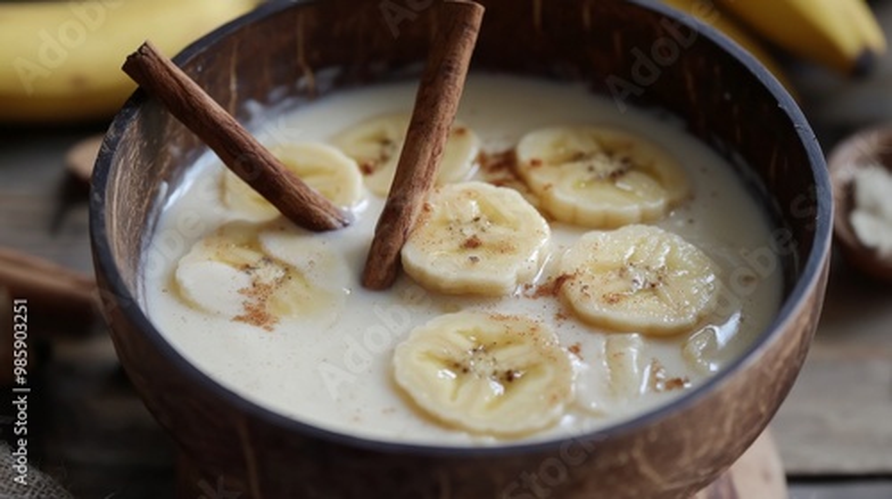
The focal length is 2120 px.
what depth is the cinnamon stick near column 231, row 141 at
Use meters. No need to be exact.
Approx. 0.44 m
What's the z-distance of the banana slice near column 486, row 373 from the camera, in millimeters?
Approx. 411 mm
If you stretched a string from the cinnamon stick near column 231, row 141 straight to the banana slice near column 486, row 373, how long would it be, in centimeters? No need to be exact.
Approx. 7 cm
